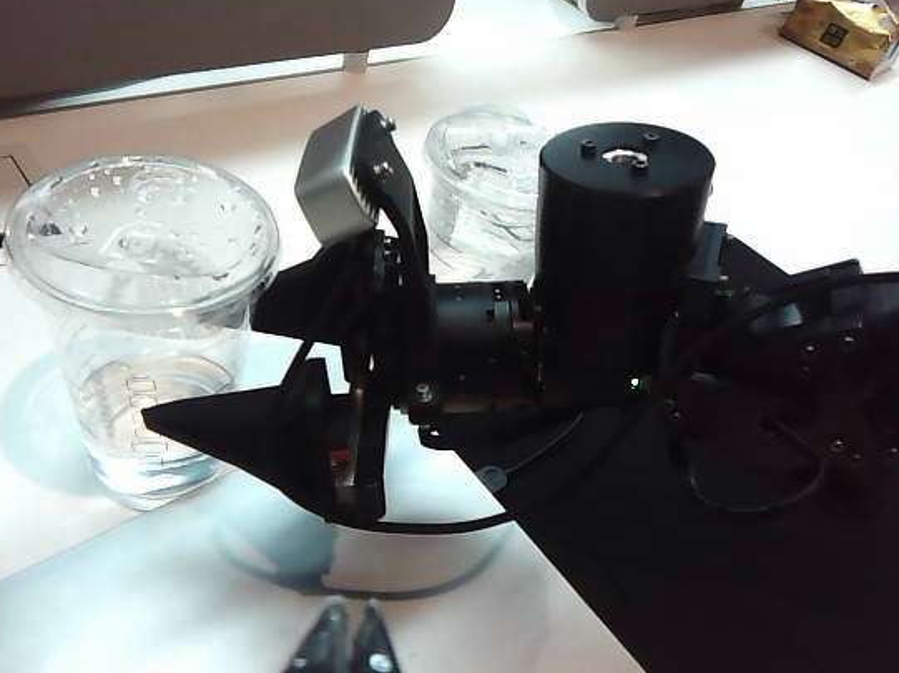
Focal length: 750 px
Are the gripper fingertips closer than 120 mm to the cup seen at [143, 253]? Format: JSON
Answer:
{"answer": false}
